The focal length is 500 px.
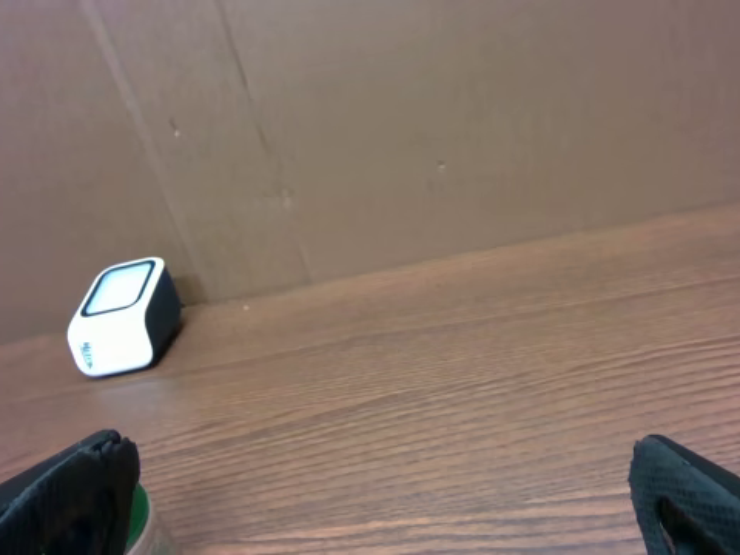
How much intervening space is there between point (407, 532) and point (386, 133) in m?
0.427

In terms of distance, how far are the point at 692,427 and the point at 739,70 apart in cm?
43.3

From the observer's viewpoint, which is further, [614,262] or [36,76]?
[36,76]

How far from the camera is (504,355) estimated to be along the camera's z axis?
0.424 m

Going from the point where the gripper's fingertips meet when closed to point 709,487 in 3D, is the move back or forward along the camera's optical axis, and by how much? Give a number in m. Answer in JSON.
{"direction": "back", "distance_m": 0.023}

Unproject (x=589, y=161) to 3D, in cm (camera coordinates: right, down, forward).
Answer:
(25.9, -13.7, 57.4)

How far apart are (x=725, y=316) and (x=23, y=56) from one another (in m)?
0.755

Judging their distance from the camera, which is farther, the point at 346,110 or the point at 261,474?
the point at 346,110

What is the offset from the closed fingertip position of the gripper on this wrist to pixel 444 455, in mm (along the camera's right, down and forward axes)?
(47, 88, 247)

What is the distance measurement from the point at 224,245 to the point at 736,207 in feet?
2.060

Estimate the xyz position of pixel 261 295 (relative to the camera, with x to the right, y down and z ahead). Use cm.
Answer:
(-14.4, 2.3, 67.3)

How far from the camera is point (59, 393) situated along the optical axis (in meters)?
0.563

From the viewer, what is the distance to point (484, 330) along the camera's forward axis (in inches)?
18.36

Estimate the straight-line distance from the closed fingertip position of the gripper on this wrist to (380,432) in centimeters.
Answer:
29.6

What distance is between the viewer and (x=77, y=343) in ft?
1.789

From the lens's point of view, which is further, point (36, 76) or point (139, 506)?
point (36, 76)

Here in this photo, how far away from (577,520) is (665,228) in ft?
1.358

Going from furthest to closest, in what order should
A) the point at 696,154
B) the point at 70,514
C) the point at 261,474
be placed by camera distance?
the point at 696,154, the point at 261,474, the point at 70,514

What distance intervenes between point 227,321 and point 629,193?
1.689 feet

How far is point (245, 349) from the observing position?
0.548 m

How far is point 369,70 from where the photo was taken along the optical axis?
550mm

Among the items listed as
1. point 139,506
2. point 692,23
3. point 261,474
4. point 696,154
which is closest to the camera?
point 139,506

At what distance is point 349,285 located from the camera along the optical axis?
634 mm

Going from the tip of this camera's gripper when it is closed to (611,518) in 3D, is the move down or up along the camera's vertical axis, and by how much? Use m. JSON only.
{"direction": "down", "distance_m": 0.098}

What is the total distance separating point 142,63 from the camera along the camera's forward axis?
56.5 centimetres

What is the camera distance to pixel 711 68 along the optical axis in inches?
20.53

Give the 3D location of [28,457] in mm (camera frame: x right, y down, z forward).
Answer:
(-309, 163, 465)
